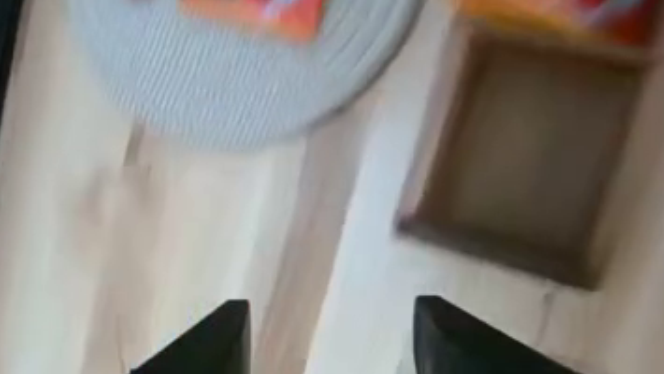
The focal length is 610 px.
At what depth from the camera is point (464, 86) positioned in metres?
0.255

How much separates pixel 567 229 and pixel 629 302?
0.039 metres

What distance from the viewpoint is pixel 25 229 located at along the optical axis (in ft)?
1.150

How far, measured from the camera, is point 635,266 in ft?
0.849

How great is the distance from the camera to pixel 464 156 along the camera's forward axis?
10.73 inches

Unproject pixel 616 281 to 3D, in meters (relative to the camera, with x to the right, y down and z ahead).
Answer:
(0.118, 0.040, 0.261)

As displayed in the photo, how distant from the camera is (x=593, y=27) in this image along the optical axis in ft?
0.769

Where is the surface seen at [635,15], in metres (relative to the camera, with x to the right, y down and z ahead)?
(0.111, -0.062, 0.236)

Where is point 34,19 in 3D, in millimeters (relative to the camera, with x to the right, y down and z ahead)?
(-176, -99, 349)

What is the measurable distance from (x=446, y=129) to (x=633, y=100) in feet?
0.251

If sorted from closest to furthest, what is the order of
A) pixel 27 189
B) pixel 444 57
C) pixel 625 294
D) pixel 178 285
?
pixel 625 294 < pixel 444 57 < pixel 178 285 < pixel 27 189

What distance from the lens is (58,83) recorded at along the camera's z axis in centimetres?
34.4

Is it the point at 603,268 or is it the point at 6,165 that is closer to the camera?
the point at 603,268

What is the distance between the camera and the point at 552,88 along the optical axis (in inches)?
10.44

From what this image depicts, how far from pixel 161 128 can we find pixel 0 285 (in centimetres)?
15.3

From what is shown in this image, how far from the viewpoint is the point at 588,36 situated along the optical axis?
233 millimetres

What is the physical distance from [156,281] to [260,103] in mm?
114

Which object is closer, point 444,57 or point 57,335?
point 444,57

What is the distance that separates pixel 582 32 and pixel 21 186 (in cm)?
30.8

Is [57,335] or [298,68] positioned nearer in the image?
[298,68]

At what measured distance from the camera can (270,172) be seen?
306 mm

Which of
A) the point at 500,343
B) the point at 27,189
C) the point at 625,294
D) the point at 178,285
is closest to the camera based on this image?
the point at 500,343

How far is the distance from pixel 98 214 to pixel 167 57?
9.8 centimetres
